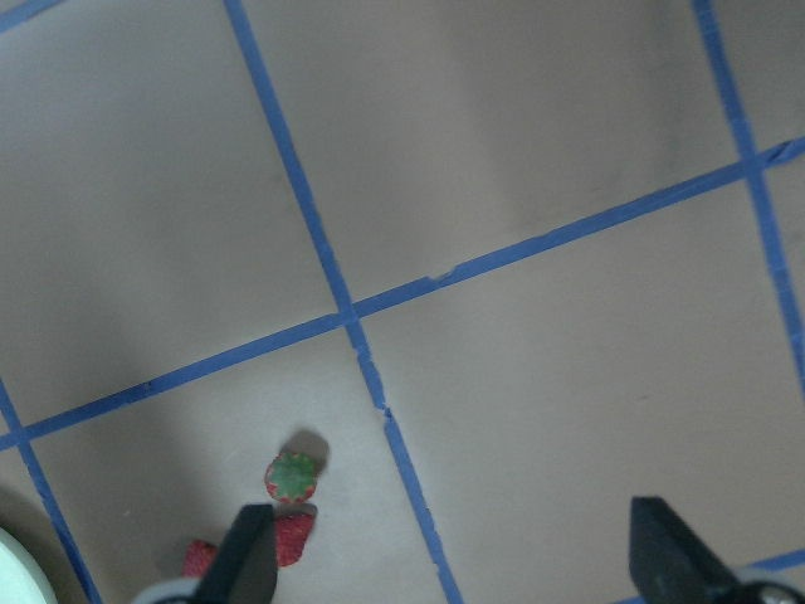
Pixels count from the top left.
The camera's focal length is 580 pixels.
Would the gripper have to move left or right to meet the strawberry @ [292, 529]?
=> From what I can see, left.
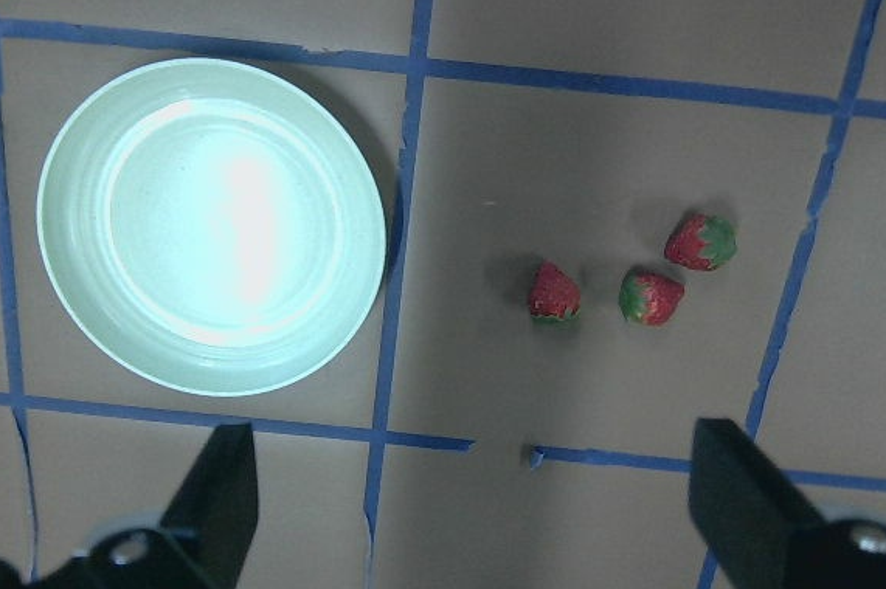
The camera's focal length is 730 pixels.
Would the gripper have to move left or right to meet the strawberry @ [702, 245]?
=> From what I can see, right.
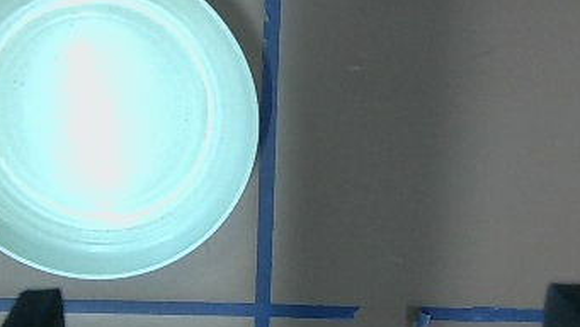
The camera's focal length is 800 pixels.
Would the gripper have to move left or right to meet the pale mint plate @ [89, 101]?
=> From what I can see, left.
